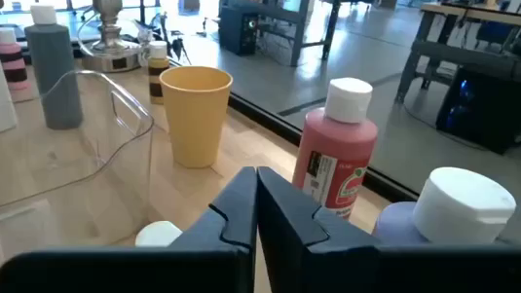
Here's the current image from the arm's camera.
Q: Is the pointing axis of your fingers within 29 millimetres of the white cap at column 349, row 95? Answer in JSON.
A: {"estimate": false}
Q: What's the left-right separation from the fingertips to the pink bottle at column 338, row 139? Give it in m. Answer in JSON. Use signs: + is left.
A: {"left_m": -0.057}
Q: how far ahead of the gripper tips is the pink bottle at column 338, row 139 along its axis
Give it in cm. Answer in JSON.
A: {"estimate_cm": 9.2}
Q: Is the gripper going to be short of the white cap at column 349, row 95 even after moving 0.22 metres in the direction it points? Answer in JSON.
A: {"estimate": false}
